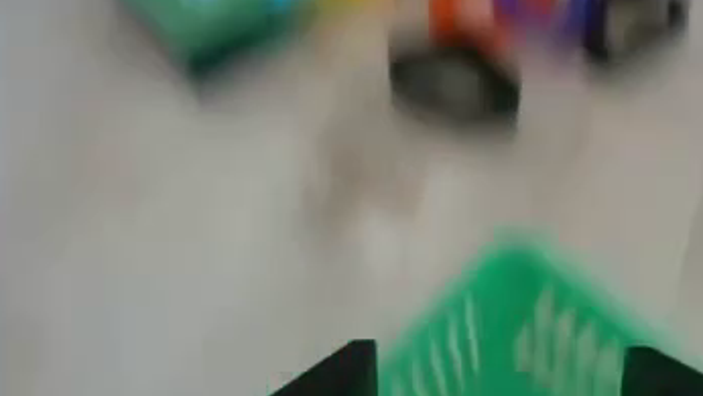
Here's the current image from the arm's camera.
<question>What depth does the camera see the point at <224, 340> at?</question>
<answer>20.9 centimeters</answer>
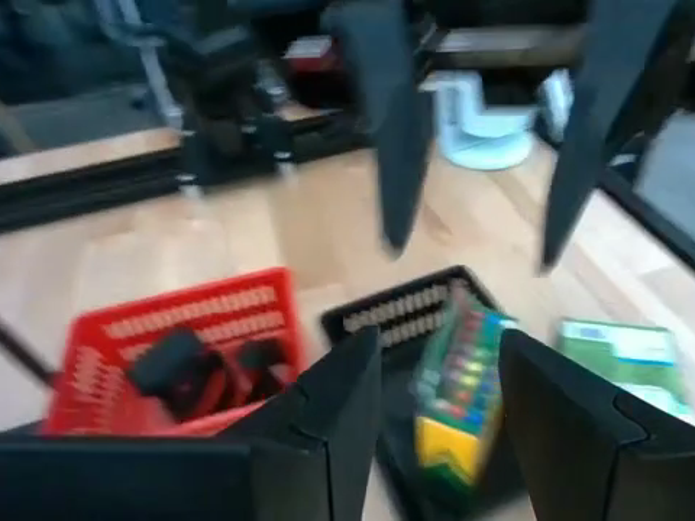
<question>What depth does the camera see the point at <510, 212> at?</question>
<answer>45.3 centimeters</answer>
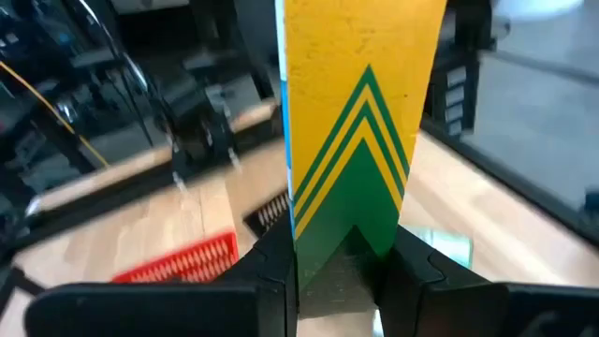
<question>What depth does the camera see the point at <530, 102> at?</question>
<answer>184.2 centimeters</answer>
